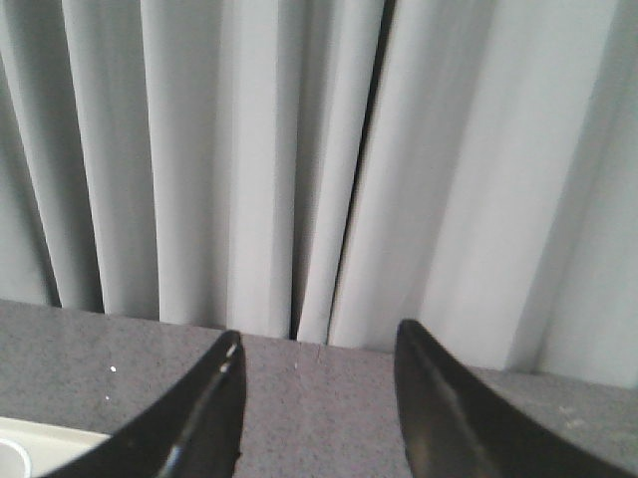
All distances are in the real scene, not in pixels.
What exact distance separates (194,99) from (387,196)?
25.4 centimetres

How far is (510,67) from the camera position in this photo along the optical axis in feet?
1.74

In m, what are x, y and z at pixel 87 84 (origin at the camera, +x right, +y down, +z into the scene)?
(-0.266, -0.167, 0.575)

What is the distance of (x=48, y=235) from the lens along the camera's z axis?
664mm

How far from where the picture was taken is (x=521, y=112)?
1.770 ft

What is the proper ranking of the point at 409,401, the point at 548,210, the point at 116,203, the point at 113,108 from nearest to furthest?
the point at 409,401
the point at 548,210
the point at 113,108
the point at 116,203

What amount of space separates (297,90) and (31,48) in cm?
31.3

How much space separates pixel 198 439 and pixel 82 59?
0.59 m

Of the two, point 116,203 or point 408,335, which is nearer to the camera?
point 408,335

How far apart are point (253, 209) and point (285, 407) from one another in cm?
23.7

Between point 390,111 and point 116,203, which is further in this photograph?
point 116,203

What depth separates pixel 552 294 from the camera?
24.65 inches

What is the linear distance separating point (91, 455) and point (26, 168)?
0.70 m

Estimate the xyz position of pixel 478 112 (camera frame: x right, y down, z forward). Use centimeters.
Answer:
(18.5, -13.1, 56.1)

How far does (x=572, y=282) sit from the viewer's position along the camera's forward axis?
63.1 cm

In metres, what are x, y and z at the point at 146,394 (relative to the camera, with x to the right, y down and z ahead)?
(-0.195, 0.192, 0.567)

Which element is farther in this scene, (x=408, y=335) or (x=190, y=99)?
(x=190, y=99)

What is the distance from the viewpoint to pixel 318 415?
1.820ft

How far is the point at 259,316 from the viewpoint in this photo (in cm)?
67.1

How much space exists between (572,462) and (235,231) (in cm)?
59.2

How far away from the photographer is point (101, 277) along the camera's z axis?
0.69 meters

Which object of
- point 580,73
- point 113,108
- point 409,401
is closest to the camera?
point 409,401

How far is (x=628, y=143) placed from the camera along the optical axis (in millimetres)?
551
